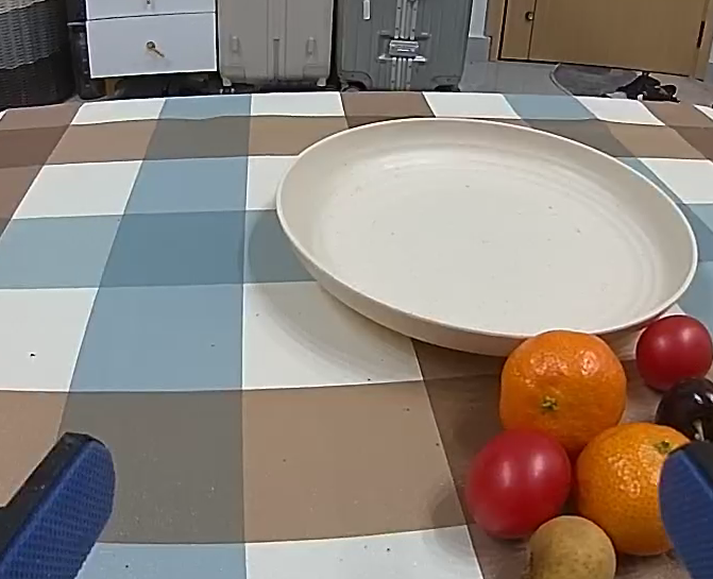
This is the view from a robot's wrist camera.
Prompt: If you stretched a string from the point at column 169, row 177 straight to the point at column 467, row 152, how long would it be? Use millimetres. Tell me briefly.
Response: roughly 175 millimeters

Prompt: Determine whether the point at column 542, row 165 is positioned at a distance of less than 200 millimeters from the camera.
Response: No

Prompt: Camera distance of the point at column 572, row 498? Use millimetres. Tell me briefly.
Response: 181 millimeters from the camera.

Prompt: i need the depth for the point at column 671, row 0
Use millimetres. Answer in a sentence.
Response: The camera is 2191 millimeters from the point at column 671, row 0.

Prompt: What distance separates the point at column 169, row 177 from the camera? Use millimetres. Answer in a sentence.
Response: It's about 366 millimeters away.

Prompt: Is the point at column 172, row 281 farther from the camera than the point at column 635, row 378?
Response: Yes

